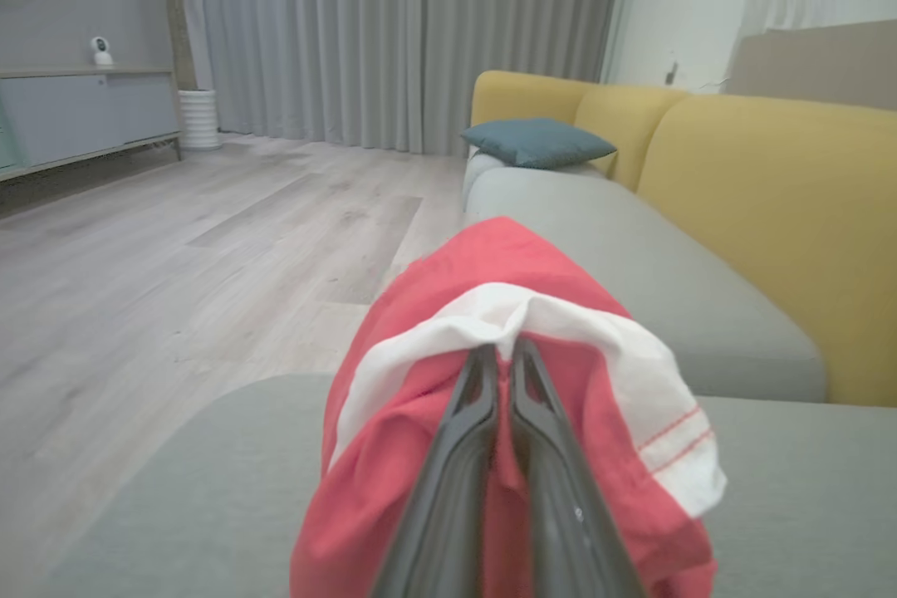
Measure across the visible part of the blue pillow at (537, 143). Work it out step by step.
Physical size ≈ 56.2 cm
Endpoints: (470, 143), (609, 143)
Size in the image = 609 − 470 = 139 px
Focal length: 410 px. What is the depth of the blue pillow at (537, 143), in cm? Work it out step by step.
Depth = focal length × physical size ÷ size in the image = 410 × 56.2 ÷ 139 = 165.8 cm
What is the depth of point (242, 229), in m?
1.57
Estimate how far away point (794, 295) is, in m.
0.72
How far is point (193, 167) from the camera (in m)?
2.26
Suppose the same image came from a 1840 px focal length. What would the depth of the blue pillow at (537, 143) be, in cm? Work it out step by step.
Depth = focal length × physical size ÷ size in the image = 1840 × 56.2 ÷ 139 = 743.9 cm
